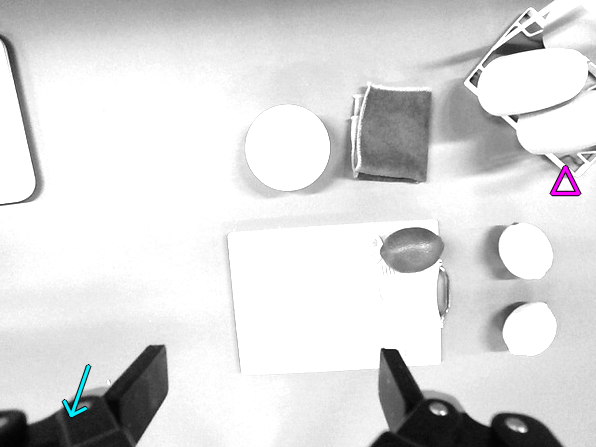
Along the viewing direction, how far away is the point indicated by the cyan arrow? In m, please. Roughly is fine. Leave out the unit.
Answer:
0.10
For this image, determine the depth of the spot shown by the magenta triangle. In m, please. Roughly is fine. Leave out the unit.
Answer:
0.56
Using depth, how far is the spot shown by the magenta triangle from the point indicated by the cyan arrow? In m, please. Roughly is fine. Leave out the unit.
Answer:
0.67
